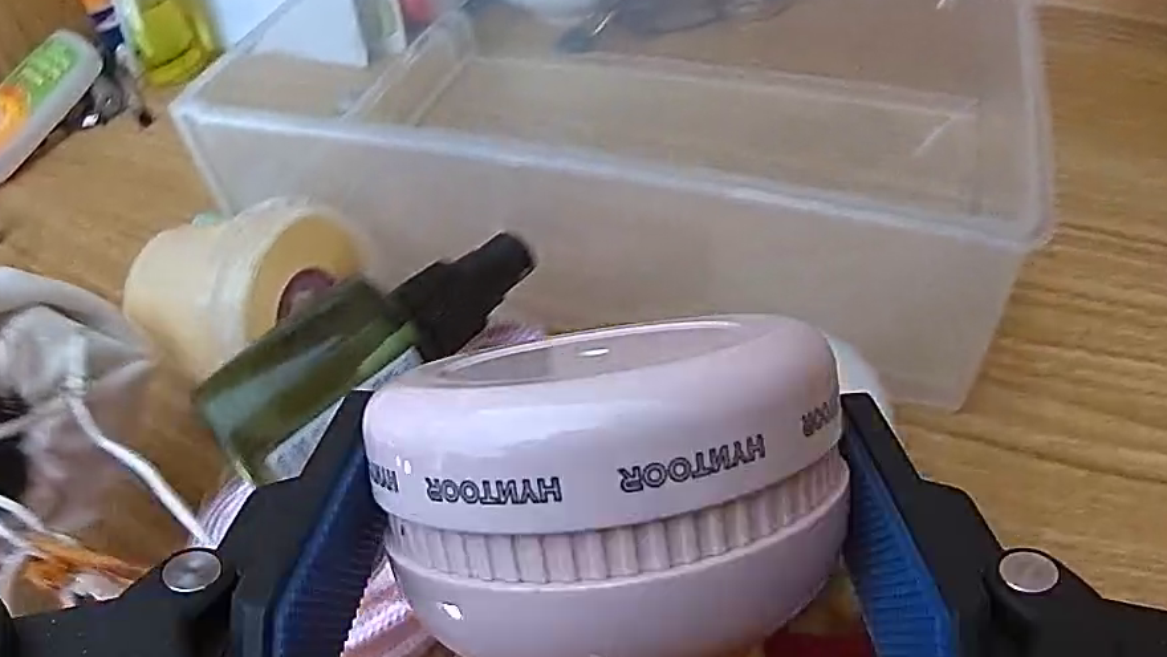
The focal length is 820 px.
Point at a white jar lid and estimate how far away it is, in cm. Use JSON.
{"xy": [634, 424], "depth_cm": 7.7}
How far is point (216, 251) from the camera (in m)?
0.204
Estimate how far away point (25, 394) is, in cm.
14.5
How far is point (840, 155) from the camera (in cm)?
29.6
